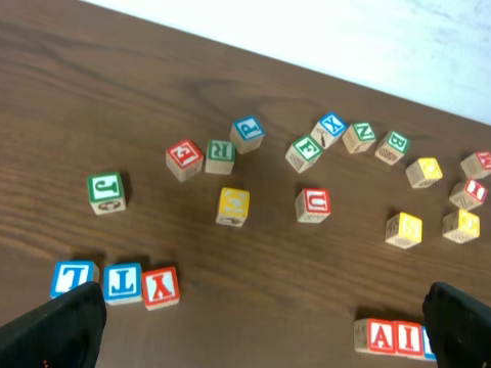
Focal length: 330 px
1. Is the yellow cube seen at column 235, row 197 rightward of where the gripper currently is?
(A) Yes
(B) No
B
2. is the yellow block seen at column 410, row 224 on the gripper's right side
(A) Yes
(B) No
A
3. Forward gap along the tool axis between gripper tips and the yellow cube seen at column 235, row 197?
(A) 13.5 centimetres
(B) 24.0 centimetres
B
